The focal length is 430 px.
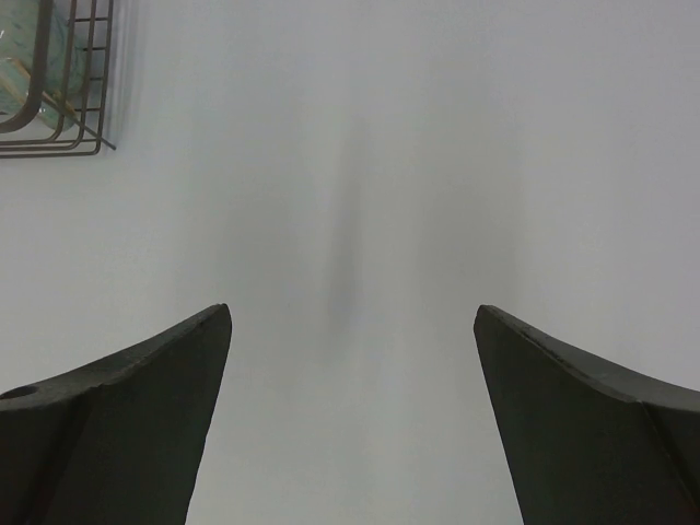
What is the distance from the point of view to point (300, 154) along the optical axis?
1.249 ft

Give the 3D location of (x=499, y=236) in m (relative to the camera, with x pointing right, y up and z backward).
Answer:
(0.122, 0.024, -0.362)

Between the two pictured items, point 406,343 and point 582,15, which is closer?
point 406,343

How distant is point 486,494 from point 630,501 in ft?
1.010

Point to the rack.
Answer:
(66, 143)

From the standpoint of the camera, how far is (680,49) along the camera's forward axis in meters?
0.374

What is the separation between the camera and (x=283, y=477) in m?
0.346

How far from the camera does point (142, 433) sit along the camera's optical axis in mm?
90

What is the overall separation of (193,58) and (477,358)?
37.3cm

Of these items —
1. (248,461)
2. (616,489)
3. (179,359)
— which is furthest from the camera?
(248,461)

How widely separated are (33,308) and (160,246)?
0.414 ft

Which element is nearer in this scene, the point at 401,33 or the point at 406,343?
the point at 406,343

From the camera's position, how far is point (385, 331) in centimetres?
35.7

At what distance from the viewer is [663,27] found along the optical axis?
378 millimetres

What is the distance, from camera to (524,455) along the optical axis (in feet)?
0.356

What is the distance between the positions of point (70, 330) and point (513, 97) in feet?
1.448

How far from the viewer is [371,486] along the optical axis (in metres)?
0.342

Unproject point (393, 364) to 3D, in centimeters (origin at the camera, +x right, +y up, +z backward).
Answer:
(3.1, -8.2, -35.3)
